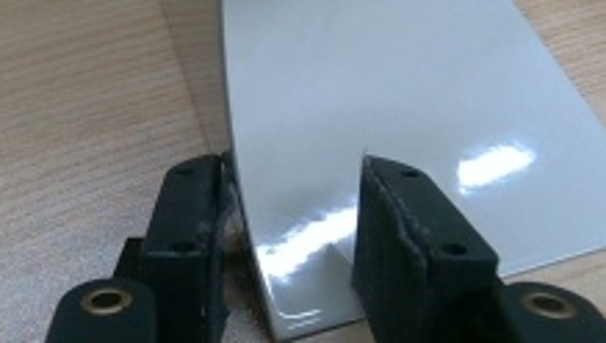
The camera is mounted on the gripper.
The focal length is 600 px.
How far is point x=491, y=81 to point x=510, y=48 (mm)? Roughly 13 millimetres.
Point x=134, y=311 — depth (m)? Roughly 0.065 metres.
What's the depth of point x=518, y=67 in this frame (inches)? Roughly 5.8 inches.
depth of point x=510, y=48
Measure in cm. Roughly 15.1 centimetres.
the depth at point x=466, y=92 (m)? Roughly 0.142 metres.
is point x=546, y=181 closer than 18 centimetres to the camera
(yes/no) Yes.
